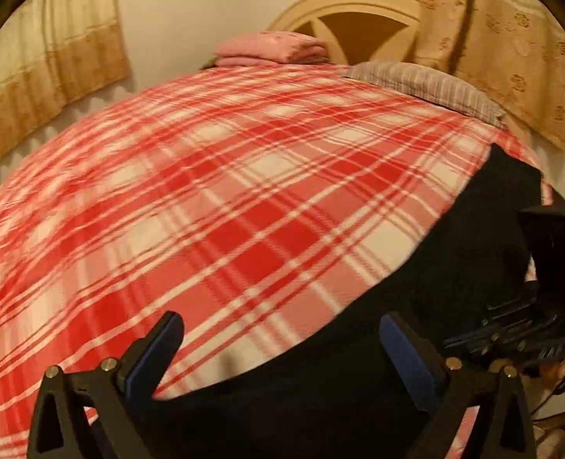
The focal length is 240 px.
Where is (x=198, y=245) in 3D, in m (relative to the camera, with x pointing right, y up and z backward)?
(-0.075, -0.013, -0.203)

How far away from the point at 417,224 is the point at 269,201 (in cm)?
15.3

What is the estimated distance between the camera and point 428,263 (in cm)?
17.6

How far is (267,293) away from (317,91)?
23.53 inches

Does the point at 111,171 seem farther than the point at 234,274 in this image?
Yes

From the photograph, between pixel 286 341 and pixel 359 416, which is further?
pixel 286 341

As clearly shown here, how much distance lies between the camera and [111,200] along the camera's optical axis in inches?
10.12

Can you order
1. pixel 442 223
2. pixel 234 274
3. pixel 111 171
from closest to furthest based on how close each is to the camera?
pixel 234 274
pixel 442 223
pixel 111 171

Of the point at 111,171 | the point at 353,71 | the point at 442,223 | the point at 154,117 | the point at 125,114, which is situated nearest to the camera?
the point at 442,223

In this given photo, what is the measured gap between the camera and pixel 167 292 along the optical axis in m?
0.168

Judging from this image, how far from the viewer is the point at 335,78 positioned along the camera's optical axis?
717 mm

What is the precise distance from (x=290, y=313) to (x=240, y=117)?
389mm

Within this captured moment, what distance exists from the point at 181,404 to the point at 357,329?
0.413 feet

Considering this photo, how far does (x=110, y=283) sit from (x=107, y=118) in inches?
31.69

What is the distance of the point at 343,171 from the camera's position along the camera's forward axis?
276 mm

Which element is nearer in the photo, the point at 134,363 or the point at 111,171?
the point at 134,363

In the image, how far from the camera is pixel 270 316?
6.18 inches

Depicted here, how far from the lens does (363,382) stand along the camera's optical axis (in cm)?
11.8

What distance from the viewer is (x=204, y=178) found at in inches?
10.87

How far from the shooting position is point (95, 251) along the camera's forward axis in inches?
7.71

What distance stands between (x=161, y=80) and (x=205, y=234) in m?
2.106

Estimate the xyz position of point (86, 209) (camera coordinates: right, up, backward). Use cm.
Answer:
(-27.3, 3.4, -24.9)

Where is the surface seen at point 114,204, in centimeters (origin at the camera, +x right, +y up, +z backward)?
(-21.8, 3.7, -25.2)
